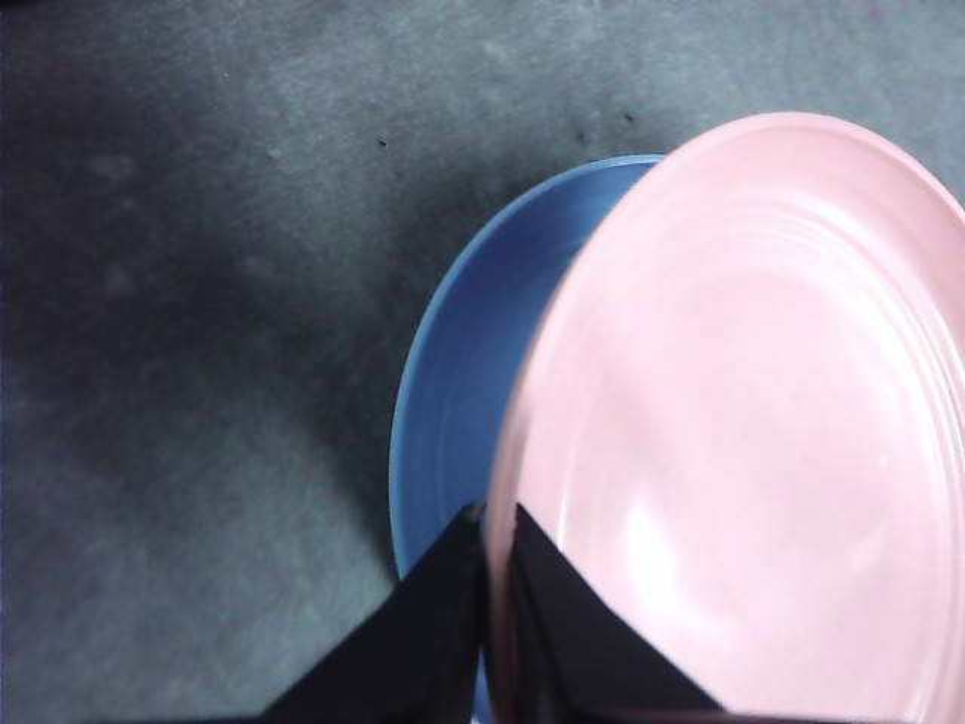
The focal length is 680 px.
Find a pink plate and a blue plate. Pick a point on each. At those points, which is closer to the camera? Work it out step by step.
Pink plate: pixel (732, 438), depth ≈ 16.9 cm
Blue plate: pixel (477, 325), depth ≈ 19.6 cm
Depths: 16.9 < 19.6
Closer to the camera: pink plate
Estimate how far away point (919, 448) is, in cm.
22.0
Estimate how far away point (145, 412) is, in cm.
17.9
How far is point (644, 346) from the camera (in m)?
0.157
